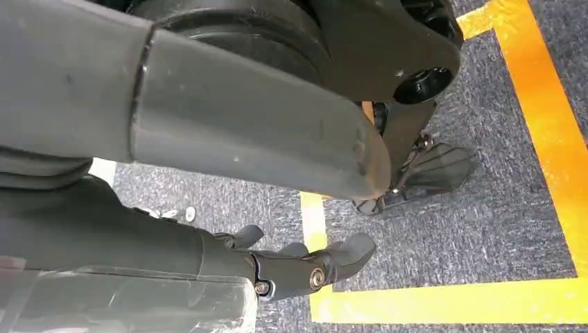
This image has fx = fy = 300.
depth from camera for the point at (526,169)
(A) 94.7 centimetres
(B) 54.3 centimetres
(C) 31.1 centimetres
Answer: B
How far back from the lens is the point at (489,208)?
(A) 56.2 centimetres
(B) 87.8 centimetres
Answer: A
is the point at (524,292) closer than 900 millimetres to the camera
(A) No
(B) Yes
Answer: B
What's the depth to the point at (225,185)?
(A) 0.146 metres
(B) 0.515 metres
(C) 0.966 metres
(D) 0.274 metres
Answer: C
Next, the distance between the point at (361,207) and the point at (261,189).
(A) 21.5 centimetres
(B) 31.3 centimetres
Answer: B
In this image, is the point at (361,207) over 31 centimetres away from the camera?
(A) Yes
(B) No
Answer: A
